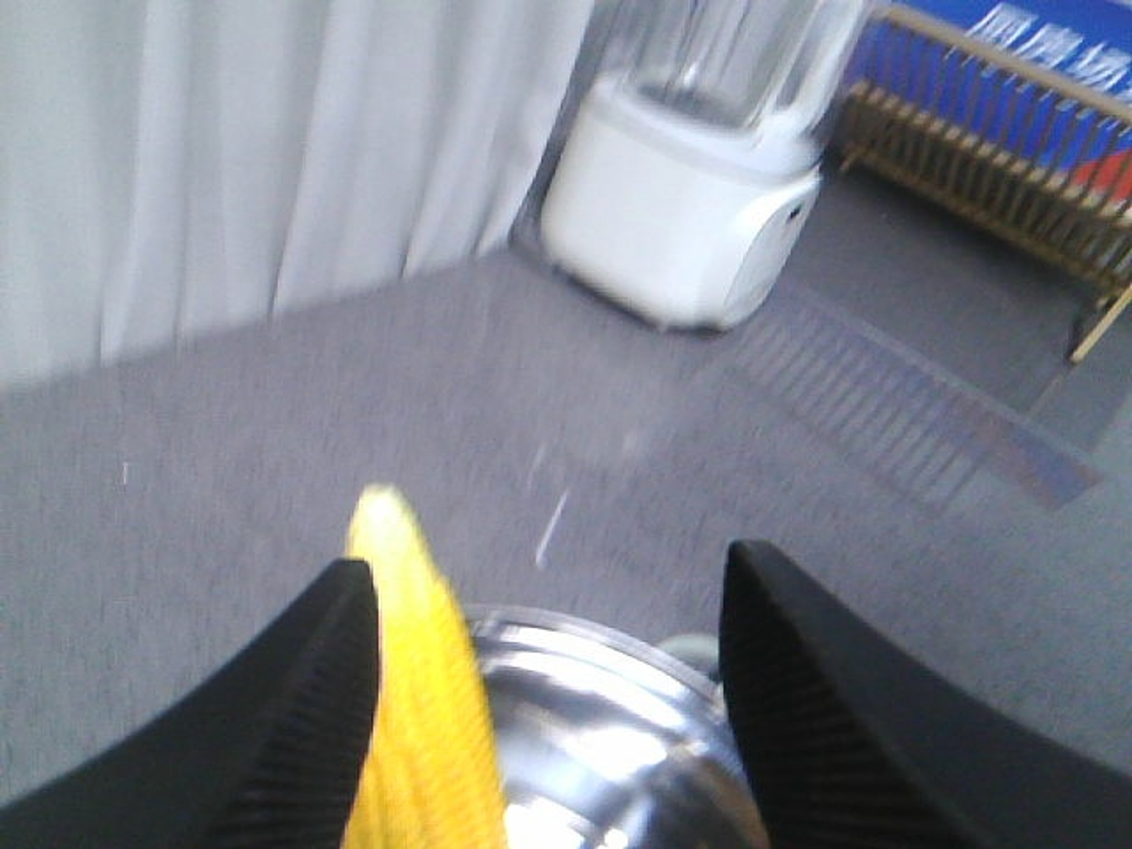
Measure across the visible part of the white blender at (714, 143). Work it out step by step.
Physical size ~ 21.7 cm
Edge pixels: (587, 94), (818, 184)
Size in pixels = sqrt((818 - 587)**2 + (184 - 94)**2) = 248 px
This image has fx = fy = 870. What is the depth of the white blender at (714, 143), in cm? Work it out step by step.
Depth = focal length * physical size / size in pixels = 870 * 21.7 / 248 = 76.1 cm
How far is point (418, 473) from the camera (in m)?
0.562
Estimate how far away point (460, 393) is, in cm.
64.1
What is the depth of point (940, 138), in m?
1.141
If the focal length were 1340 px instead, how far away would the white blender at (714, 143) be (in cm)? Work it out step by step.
Depth = focal length * physical size / size in pixels = 1340 * 21.7 / 248 = 117.2 cm
